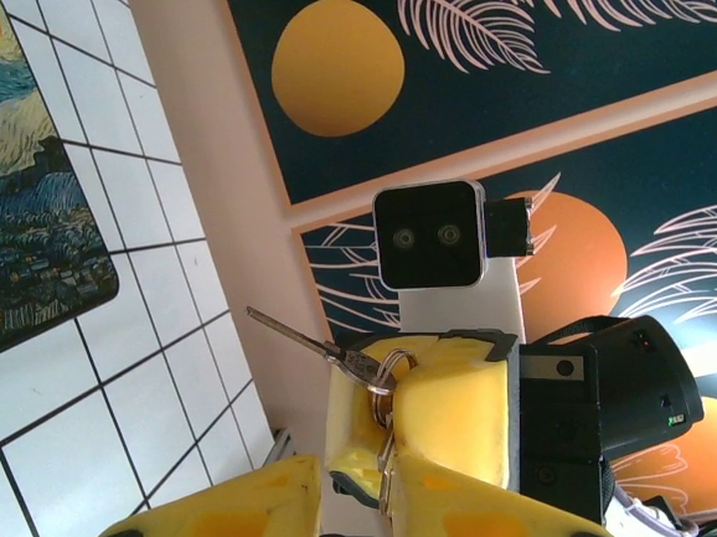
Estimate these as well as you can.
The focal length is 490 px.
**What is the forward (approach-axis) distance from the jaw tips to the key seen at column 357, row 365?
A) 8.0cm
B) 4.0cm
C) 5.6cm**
B) 4.0cm

